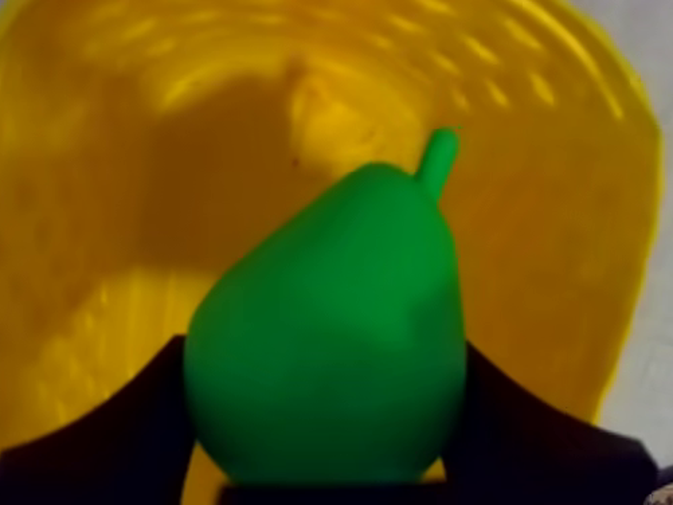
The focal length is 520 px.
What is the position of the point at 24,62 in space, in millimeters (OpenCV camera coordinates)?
(-78, -48, 107)

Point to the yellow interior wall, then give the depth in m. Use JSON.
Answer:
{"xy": [58, 215], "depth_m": 0.140}

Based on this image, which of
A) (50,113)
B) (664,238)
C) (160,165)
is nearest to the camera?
(50,113)

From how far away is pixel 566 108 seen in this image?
15.7 cm

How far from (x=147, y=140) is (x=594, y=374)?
18.1cm

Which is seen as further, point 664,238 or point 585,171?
point 664,238

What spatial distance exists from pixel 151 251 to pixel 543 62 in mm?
164

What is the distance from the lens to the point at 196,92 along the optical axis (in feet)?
0.637

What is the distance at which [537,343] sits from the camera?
17.5 cm

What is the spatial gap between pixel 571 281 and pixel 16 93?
0.177 m

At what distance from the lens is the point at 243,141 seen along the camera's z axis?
0.676 ft

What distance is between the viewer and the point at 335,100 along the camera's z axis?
208 millimetres

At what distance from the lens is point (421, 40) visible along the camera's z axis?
18.1 cm

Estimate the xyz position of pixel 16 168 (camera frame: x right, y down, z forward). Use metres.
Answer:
(-0.083, -0.022, 0.116)

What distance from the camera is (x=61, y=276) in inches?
5.78

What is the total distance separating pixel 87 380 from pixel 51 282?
1.81 inches

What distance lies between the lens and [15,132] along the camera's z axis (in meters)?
0.112

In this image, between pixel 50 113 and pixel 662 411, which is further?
pixel 662 411
